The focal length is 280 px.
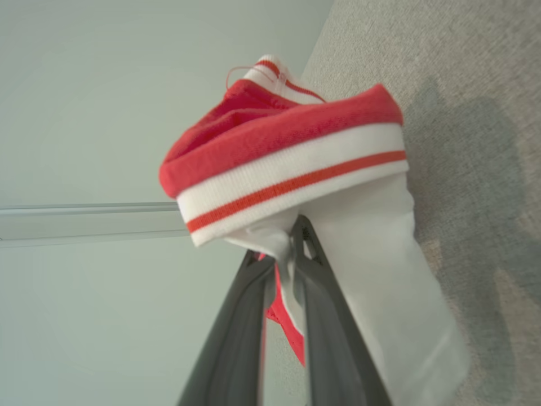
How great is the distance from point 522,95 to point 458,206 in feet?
0.183

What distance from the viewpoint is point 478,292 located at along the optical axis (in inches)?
5.22

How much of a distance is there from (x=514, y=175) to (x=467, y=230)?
3.4cm

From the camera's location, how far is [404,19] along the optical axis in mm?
167

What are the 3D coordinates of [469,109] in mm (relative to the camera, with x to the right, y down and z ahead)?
(96, -45, 131)

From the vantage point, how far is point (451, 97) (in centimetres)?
13.9

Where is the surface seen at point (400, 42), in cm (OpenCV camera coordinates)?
(8.2, -10.2, 17.1)

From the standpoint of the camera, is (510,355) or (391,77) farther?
(391,77)

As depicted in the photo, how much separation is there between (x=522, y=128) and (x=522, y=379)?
0.109 metres

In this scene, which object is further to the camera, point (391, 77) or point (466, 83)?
point (391, 77)

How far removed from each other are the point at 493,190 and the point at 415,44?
97 millimetres

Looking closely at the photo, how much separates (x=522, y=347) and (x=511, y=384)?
0.069ft

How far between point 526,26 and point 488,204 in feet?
0.246

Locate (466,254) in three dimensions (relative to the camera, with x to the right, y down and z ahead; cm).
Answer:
(9.8, 2.6, 13.7)

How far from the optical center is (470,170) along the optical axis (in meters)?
0.132

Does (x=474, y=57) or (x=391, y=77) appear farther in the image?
(x=391, y=77)

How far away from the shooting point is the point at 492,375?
0.129m

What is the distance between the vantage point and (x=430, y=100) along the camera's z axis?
0.497 feet

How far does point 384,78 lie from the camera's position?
187 mm

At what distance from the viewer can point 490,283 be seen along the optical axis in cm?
12.6

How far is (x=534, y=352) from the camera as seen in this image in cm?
11.0
